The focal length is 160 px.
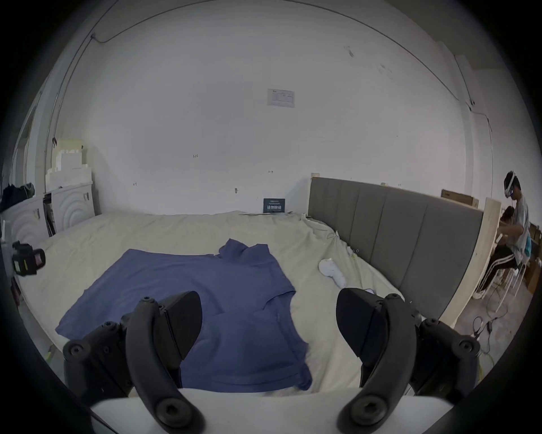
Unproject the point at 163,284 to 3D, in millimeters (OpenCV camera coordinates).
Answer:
(-328, 205, 389)

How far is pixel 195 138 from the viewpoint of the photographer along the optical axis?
108.8 centimetres

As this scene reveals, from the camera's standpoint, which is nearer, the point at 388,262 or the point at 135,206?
the point at 388,262

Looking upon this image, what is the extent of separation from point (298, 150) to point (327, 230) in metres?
0.744

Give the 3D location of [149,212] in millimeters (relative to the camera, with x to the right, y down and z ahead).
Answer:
(-1093, -46, 1178)

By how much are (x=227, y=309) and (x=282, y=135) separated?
1.212 meters

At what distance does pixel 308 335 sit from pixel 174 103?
1.656 metres

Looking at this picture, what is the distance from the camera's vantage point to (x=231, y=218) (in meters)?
1.056

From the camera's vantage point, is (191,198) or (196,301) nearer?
(196,301)

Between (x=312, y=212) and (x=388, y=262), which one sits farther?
(x=312, y=212)

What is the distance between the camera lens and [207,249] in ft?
2.044

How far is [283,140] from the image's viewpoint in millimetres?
1174

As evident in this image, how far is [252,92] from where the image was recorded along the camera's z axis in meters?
1.035

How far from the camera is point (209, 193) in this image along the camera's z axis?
3.986ft

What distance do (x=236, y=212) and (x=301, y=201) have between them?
1.760ft

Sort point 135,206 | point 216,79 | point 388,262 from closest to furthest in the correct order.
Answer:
1. point 388,262
2. point 216,79
3. point 135,206

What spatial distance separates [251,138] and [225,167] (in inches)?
12.24

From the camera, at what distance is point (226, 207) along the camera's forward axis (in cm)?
126.0

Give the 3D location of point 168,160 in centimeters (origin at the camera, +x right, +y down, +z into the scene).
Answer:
(-84.8, -46.7, 110.1)

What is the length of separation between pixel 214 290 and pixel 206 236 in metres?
0.404

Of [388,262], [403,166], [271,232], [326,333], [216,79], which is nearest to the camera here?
[326,333]

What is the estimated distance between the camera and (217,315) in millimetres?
313

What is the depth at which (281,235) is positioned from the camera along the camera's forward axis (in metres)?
0.776
